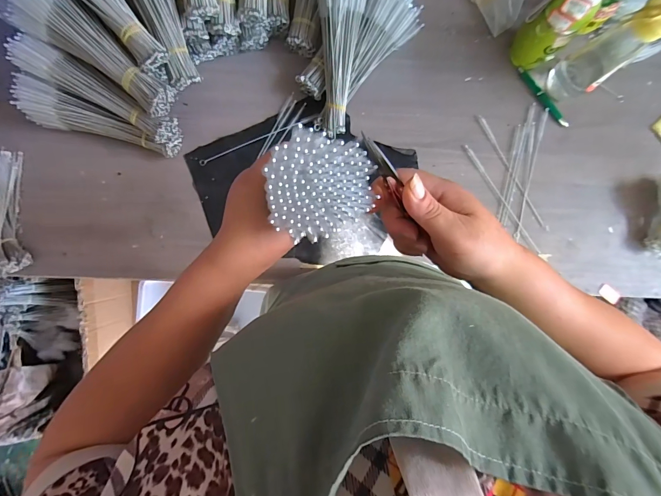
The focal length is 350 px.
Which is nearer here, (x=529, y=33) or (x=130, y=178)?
(x=529, y=33)

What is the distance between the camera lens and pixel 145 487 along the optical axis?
17.9 centimetres

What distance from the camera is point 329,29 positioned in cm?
54.3

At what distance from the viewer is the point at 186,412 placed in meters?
0.20

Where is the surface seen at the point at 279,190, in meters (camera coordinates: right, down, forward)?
(-0.035, -0.040, 0.239)

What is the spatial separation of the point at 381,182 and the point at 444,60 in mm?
479

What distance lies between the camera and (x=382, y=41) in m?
0.57

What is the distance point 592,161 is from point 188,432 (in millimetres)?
740

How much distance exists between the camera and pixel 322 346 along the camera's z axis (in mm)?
201

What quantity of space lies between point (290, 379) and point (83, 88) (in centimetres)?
59.9

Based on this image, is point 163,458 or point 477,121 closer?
point 163,458

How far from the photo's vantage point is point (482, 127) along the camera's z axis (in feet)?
2.05

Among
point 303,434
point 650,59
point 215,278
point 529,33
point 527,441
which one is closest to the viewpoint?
point 527,441

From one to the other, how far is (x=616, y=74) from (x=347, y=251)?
0.57 m

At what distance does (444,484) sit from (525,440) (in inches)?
1.60

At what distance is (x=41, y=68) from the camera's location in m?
0.52

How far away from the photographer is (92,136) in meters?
0.62

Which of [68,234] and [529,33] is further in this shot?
[68,234]

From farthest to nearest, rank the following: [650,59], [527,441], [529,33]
1. [650,59]
2. [529,33]
3. [527,441]

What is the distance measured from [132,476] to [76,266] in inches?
22.44

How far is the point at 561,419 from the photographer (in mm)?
153

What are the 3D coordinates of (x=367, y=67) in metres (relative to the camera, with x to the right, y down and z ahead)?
(0.063, -0.302, 0.582)

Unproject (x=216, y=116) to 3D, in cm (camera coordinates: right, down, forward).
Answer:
(-21.2, -24.4, 64.6)
